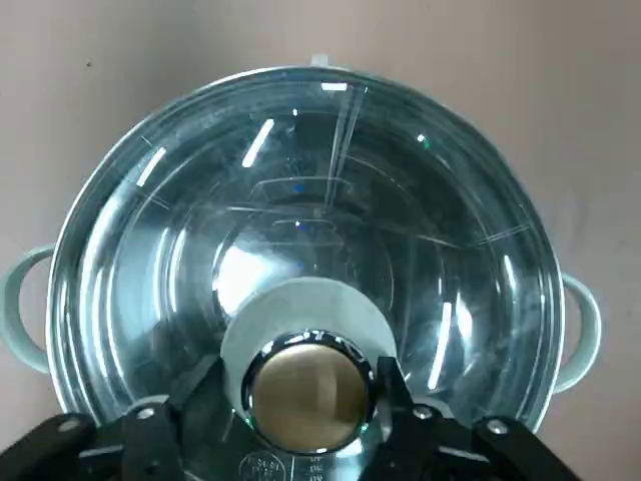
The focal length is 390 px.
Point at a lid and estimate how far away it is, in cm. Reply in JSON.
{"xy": [276, 175], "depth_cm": 21.9}
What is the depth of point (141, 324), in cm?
20.8
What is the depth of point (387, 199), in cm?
22.0
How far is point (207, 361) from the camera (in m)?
0.138
